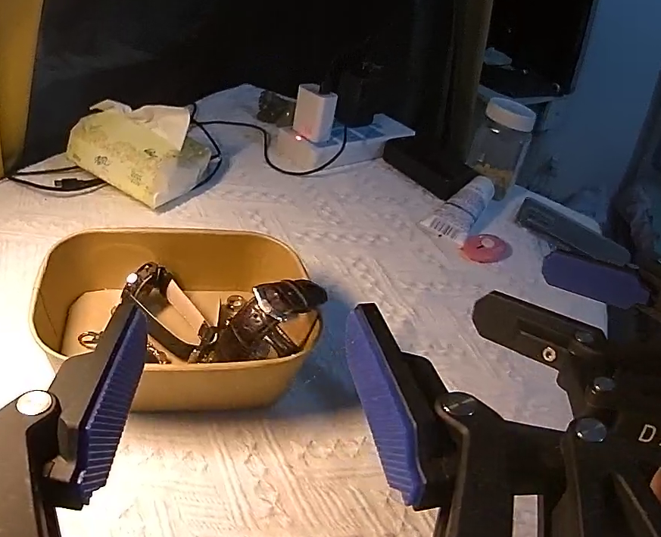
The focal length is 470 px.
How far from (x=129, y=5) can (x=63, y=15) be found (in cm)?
14.8

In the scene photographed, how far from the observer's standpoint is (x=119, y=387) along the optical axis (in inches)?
3.68

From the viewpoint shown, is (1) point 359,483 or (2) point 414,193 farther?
(2) point 414,193

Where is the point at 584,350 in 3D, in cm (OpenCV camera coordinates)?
(8.4, 2.9, 13.6)

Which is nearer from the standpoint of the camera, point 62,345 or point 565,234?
point 62,345

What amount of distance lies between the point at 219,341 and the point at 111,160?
0.23 meters

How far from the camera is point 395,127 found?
0.61m

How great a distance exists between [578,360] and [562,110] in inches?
78.26

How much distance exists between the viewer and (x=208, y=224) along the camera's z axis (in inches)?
16.01

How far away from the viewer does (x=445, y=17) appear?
0.91m

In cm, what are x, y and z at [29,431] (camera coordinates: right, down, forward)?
(-5.1, 3.2, 6.7)

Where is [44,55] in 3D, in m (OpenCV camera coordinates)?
(-0.476, -0.350, 0.617)

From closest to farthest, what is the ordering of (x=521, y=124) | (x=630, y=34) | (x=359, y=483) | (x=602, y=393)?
(x=602, y=393) → (x=359, y=483) → (x=521, y=124) → (x=630, y=34)

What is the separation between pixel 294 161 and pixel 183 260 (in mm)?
253

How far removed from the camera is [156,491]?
21.4 centimetres

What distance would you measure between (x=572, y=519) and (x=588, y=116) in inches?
83.91

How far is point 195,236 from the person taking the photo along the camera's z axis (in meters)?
0.30

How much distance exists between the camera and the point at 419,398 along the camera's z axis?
9.2 cm

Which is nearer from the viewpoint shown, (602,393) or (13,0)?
(602,393)

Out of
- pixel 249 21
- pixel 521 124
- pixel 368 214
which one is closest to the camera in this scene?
pixel 368 214

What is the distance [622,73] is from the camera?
160.5 centimetres

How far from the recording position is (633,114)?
169.2 centimetres

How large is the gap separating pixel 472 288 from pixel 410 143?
0.784 ft
